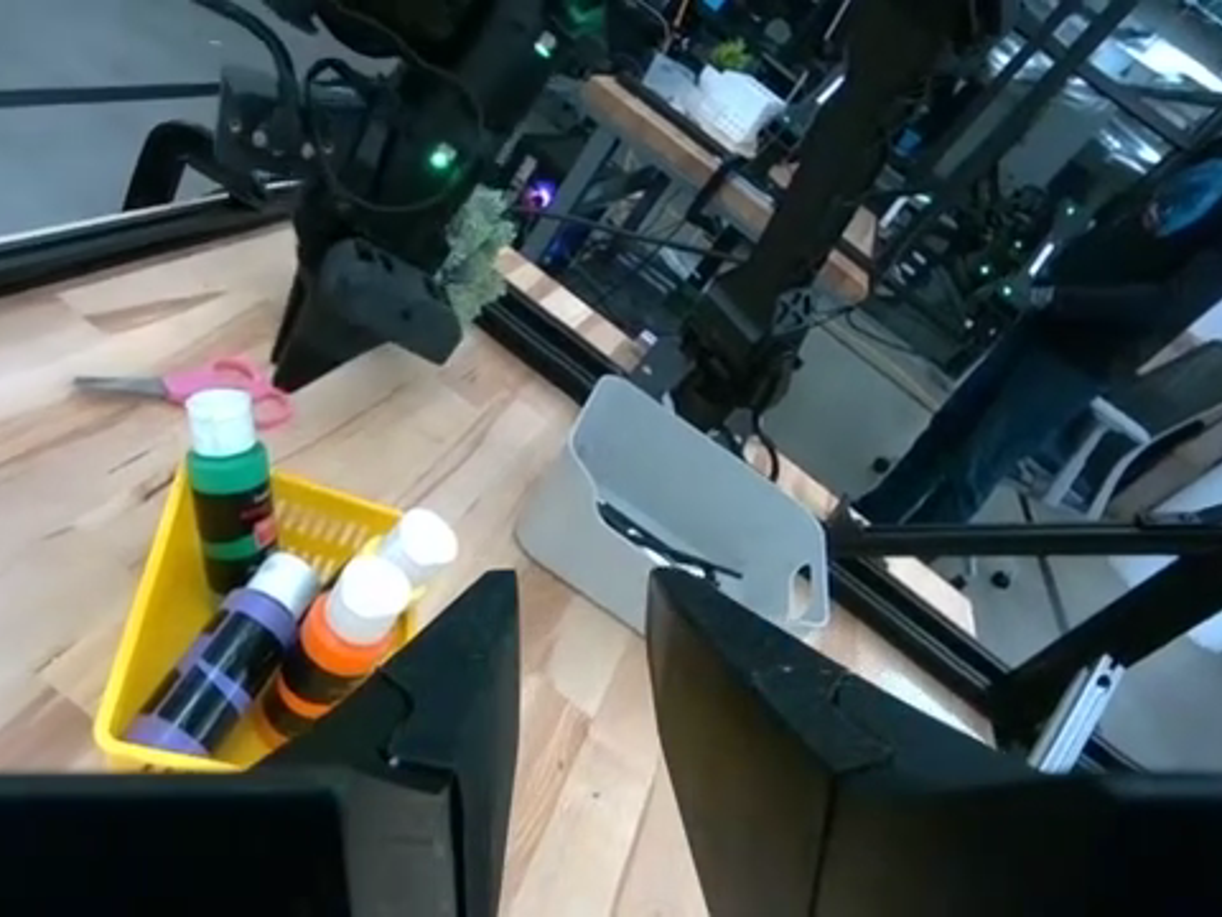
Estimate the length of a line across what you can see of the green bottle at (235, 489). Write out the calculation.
Actual size: about 3.1 cm
Edges: (193, 495), (269, 485)
Size in the image = sqrt((269 - 193)^2 + (495 - 485)^2) = 77 px
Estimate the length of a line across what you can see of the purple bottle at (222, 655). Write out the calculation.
Actual size: about 3.2 cm
Edges: (199, 637), (264, 686)
Size in the image = sqrt((264 - 199)^2 + (686 - 637)^2) = 81 px
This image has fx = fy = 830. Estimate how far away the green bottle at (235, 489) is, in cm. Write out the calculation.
Distance from the camera = focal length * actual size / size in the image = 830 * 3.1 / 77 = 33.4 cm
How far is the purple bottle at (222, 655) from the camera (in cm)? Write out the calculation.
Distance from the camera = focal length * actual size / size in the image = 830 * 3.2 / 81 = 32.8 cm
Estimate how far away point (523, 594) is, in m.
0.505
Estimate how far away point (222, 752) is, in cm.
33.4
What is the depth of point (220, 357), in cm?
51.4
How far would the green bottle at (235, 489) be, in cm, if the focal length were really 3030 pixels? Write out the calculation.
Distance from the camera = focal length * actual size / size in the image = 3030 * 3.1 / 77 = 122.0 cm
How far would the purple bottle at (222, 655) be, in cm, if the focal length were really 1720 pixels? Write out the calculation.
Distance from the camera = focal length * actual size / size in the image = 1720 * 3.2 / 81 = 68.0 cm
